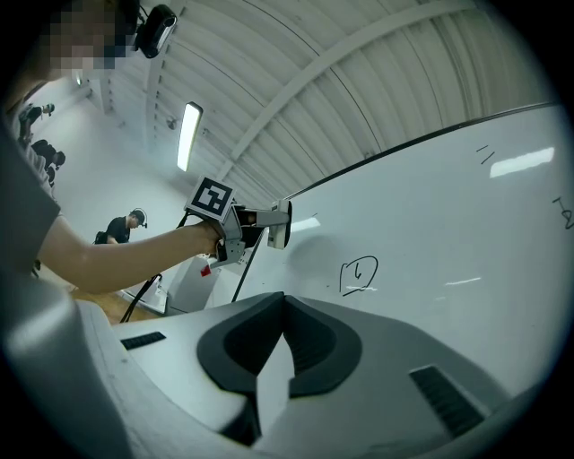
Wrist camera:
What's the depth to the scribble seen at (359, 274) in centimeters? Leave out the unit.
18.1

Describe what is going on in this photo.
A person is reaching toward a large whiteboard with a hand-held device that holds an eraser-like object against or near the board. The dark jaws of the camera's own gripper are in the foreground. Other people are in the background of a white room with a high ceiling.

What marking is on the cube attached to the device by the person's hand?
It has a black-and-white square marker pattern, like a fiducial tag.

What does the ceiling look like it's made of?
It looks like ribbed metal panels supported by beams.

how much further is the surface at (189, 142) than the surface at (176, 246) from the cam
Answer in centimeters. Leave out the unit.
111.0

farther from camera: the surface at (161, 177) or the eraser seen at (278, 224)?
surface at (161, 177)

